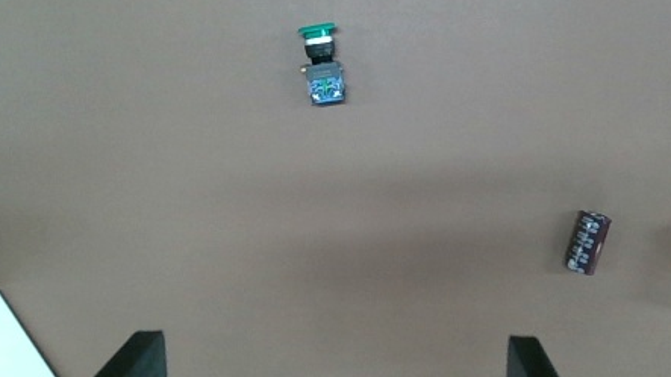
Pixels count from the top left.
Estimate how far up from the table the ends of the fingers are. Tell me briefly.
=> I'd estimate 45.7 cm.
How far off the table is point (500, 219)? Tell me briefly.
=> Its height is 0.0 cm.
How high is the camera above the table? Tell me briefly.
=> It's 61.2 cm up.
